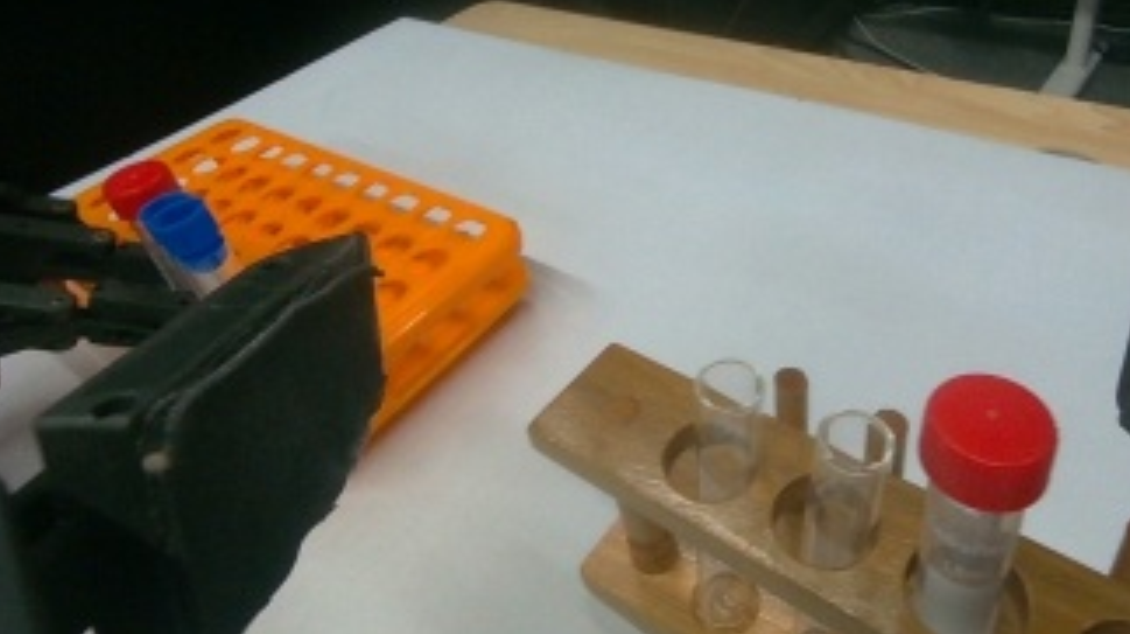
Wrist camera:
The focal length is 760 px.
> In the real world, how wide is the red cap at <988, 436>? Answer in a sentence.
The width across the red cap at <988, 436> works out to 0.020 m.
